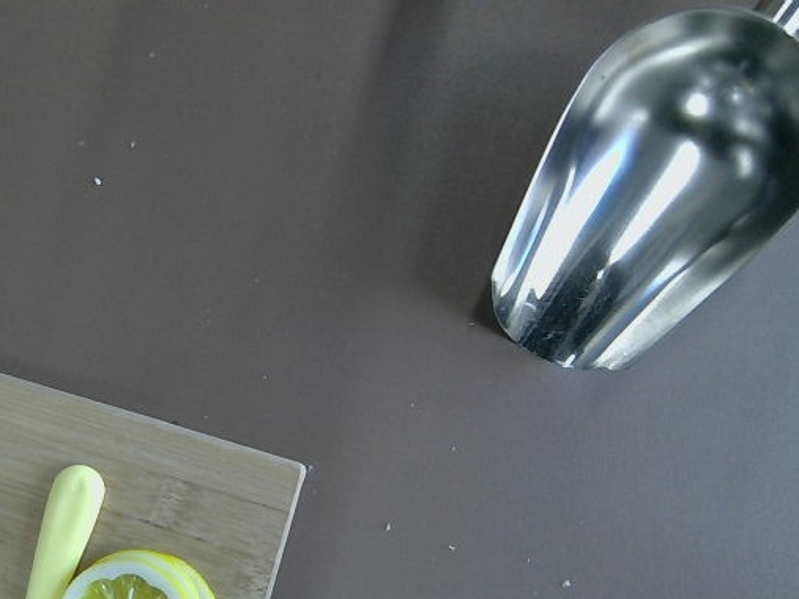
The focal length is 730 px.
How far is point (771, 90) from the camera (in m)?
0.280
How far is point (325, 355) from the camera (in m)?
0.328
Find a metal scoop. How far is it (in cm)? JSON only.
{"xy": [667, 177], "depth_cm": 29.4}
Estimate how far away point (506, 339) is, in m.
0.322
